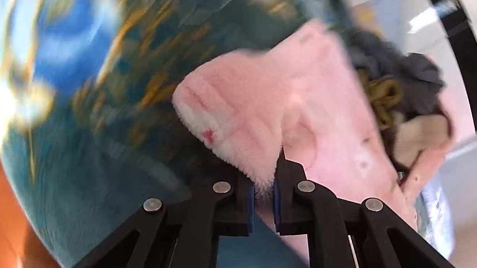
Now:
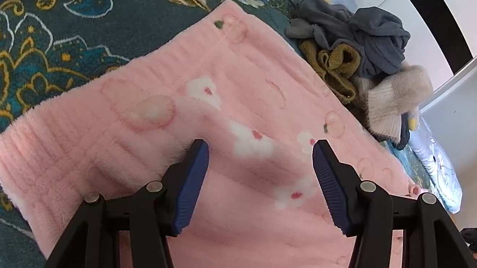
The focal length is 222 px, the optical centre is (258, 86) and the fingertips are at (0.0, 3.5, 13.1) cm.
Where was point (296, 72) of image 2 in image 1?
[353, 93]
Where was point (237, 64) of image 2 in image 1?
[319, 77]
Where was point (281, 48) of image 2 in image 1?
[348, 71]
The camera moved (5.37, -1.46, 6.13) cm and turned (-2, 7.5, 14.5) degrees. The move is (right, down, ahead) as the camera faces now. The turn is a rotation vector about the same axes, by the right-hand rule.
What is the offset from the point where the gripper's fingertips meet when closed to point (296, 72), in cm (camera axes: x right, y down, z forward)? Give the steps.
Match in image 1: (353, 93)
Lens distortion: too large to triangulate
Estimated depth ≈ 29.7 cm
Right of the camera ≈ 5.2 cm
Down from the camera ≈ -2.0 cm
Offset = (right, down, depth) - fingertips = (5.2, -2.0, 29.7) - (0.0, 3.5, 13.1) = (5.2, -5.5, 16.6) cm
Between the fingers? no
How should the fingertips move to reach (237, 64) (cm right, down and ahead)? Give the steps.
Match in image 1: (319, 77)
Lens distortion: small
Without the rotation = (319, 77) rotated by (2, -7.5, -14.5) degrees = (284, 59)
Disparity in x = 284 - 237 = 47 px
Pixels from centre = 284 - 258 = 26 px
Depth = (focal length * move right - pixels from centre * move ahead) / disparity = (222 * 5.37 - 26 * 6.13) / 47 = (1192.14 - 159.38) / 47 = 1032.76 / 47 = 22.0 cm
Right of the camera = (x - centre x) * depth / focal length = (237 - 258) * 22.0 / 222 = -2.1 cm
Down from the camera = (y - centre y) * depth / focal length = (64 - 86) * 22.0 / 222 = -2.2 cm
Offset = (right, down, depth) - fingertips = (-2.1, -2.2, 22.0) - (0.0, 3.5, 13.1) = (-2.1, -5.7, 8.9) cm
Between the fingers? no
